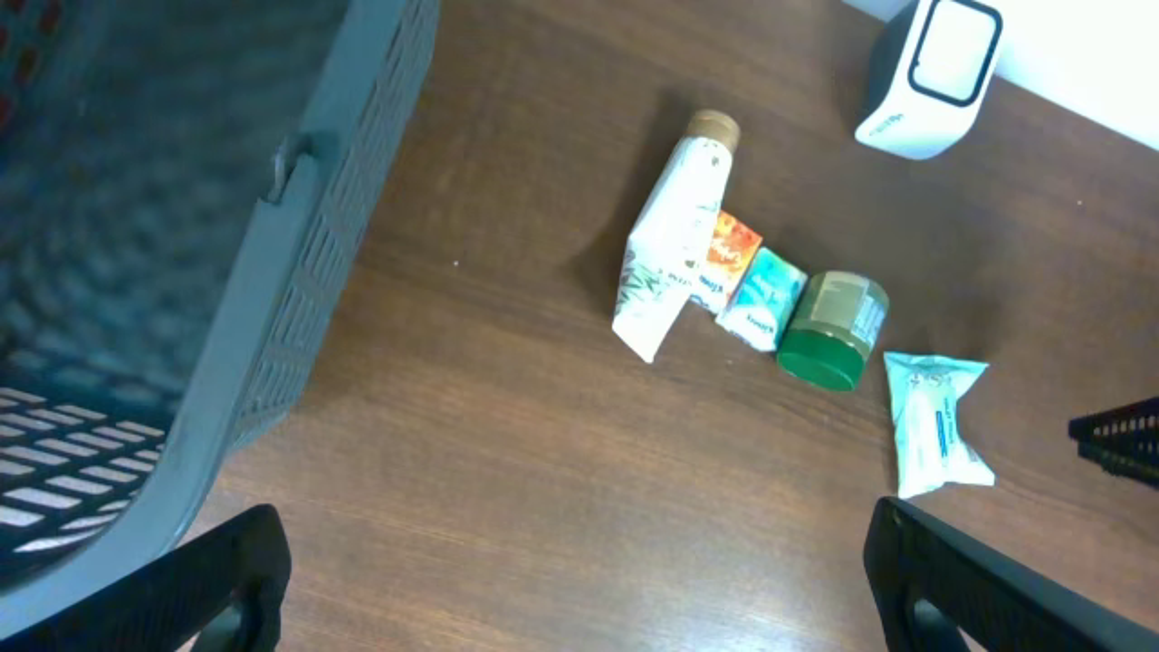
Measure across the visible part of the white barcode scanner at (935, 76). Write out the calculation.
Actual span ≈ 10.8 cm
Endpoints: (871, 55), (984, 93)
Span in the image = √((984 − 871)² + (93 − 55)²) = 119 px
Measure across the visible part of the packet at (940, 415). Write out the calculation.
Actual span ≈ 11.3 cm
Endpoints: (934, 356), (947, 480)
Span in the image = √((947 − 934)² + (480 − 356)²) = 125 px
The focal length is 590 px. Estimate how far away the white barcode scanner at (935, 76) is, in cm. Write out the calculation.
Depth = focal length × actual span / span in the image = 590 × 10.8 / 119 = 53.5 cm
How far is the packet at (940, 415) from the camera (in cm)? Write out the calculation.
Depth = focal length × actual span / span in the image = 590 × 11.3 / 125 = 53.3 cm
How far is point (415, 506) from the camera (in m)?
0.442
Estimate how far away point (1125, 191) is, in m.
0.633
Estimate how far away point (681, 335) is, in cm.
50.3
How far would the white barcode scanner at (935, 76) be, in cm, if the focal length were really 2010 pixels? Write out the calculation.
Depth = focal length × actual span / span in the image = 2010 × 10.8 / 119 = 182.4 cm
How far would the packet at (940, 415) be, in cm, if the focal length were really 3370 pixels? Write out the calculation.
Depth = focal length × actual span / span in the image = 3370 × 11.3 / 125 = 304.6 cm
